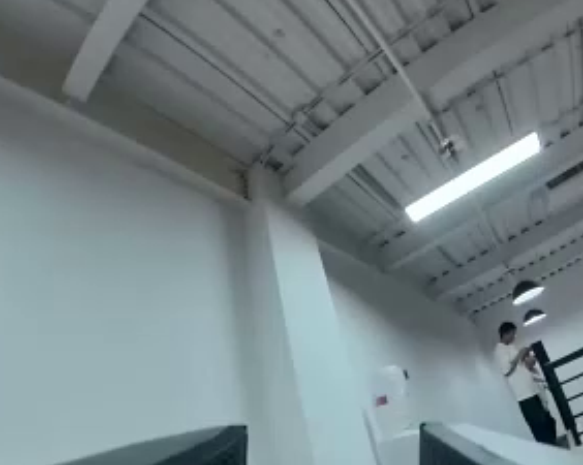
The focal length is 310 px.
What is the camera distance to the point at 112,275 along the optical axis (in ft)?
4.428

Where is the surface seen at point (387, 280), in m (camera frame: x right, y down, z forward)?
(1.185, 0.577, 3.700)

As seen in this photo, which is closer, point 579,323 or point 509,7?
point 509,7

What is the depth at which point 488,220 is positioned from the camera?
3.521 m

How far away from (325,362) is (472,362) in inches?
170.32

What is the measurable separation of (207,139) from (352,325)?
1895 millimetres

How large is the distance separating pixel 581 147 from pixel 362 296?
276.9 cm

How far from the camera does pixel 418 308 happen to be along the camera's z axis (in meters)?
3.987

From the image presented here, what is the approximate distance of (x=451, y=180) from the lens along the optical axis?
216.0 cm

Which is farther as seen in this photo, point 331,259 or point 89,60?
point 331,259

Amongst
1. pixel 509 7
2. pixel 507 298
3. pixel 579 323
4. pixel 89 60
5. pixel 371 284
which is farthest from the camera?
pixel 507 298

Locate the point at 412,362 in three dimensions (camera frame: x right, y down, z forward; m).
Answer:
(1.300, 1.405, 3.022)

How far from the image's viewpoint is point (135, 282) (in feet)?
4.655

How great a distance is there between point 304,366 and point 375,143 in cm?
150.5

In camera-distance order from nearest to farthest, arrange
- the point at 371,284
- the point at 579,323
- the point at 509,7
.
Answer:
the point at 509,7 → the point at 371,284 → the point at 579,323

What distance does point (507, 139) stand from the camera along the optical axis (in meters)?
2.544

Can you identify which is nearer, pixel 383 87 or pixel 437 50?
pixel 437 50

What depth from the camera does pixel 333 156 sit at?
2147 mm

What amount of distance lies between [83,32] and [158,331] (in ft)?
5.625

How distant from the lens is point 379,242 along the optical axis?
11.906 feet

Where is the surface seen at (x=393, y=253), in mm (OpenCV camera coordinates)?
(1221, 232, 3602)

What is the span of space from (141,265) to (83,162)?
25.47 inches

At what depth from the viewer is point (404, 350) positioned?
3.027 meters
